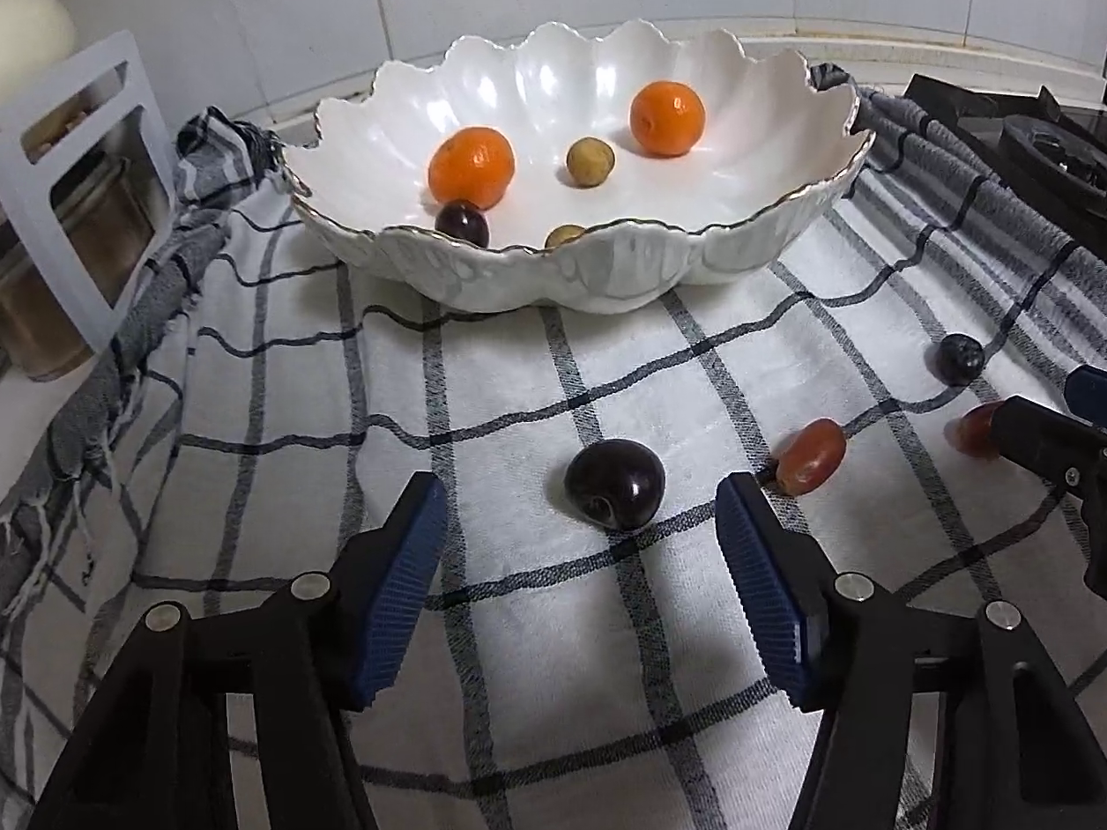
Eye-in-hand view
<question>Which side of the dark plum, left or right from the camera's view, can a gripper come in from sideways with no risk of bumping the red grape tomato near column 810, row 455?</question>
<answer>left</answer>
<question>If the image were mirrored left-to-right, which side would the red grape tomato near column 810, row 455 be on relative to the small tan fruit near column 590, row 163, left or right?</question>
<answer>left</answer>
<question>If the dark plum gets picked up only if it is not farther from the camera than the small tan fruit near column 590, row 163, does the dark plum get picked up?</question>
<answer>yes</answer>
<question>If I flick the white scalloped bowl near column 764, row 238 sideways toward whichever left-or-right border of the image is farthest, does it go left or right?</question>
<answer>left</answer>
